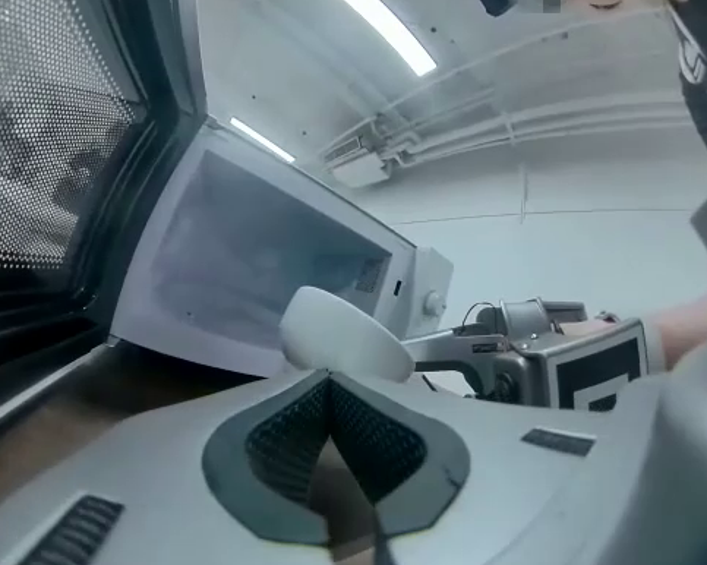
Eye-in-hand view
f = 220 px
The depth of the surface at x=176, y=189 is 162 mm.
As for the surface at x=188, y=185 and the surface at x=315, y=268, the farther away is the surface at x=315, y=268.
Between the surface at x=379, y=145 and the surface at x=233, y=148, the one lying at greater depth is the surface at x=379, y=145.
The distance from the camera to the surface at x=262, y=120 comes out to 3076 mm.
The estimated depth of the surface at x=293, y=65 from the camera is 1962 mm.
